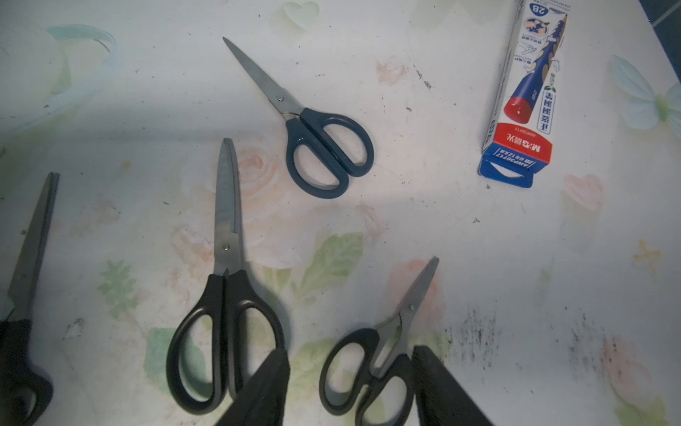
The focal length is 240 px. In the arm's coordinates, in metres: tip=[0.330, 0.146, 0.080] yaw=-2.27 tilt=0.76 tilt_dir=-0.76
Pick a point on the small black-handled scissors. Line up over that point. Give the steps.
Small black-handled scissors: at (374, 375)
Where the gripper would land: (336, 330)
Offset right in the picture ~ 0.025 m
Offset up in the picture ~ -0.025 m
Picture right, in the arm's axes = (cos(yaw), sin(yaw)) = (cos(-2.27), sin(-2.27)) = (-0.644, -0.765)
Picture up, in the arm's axes = (-sin(yaw), cos(yaw)) = (0.765, -0.644)
Move = offset right * picture right + offset up * picture up = 0.025 * (-0.644, -0.765) + (-0.025) * (0.765, -0.644) = (-0.035, -0.003) m
New position = tip + move = (0.330, 0.146) + (-0.035, -0.003) = (0.295, 0.143) m
Distance to move = sqrt((-0.035)**2 + (-0.003)**2) = 0.035 m
Lined up already (within 0.02 m)? 0.035 >= 0.02, so no
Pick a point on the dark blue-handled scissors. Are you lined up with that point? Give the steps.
Dark blue-handled scissors: at (306, 121)
Where the gripper would land: (336, 330)
Offset right in the picture ~ -0.027 m
Offset up in the picture ~ 0.144 m
Picture right, in the arm's axes = (cos(yaw), sin(yaw)) = (cos(-2.27), sin(-2.27)) = (-0.644, -0.765)
Picture up, in the arm's axes = (-sin(yaw), cos(yaw)) = (0.765, -0.644)
Move = offset right * picture right + offset up * picture up = -0.027 * (-0.644, -0.765) + 0.144 * (0.765, -0.644) = (0.128, -0.072) m
New position = tip + move = (0.330, 0.146) + (0.128, -0.072) = (0.458, 0.074) m
Distance to move = sqrt(0.128**2 + (-0.072)**2) = 0.147 m
Lined up (within 0.02 m)? 0.147 >= 0.02, so no
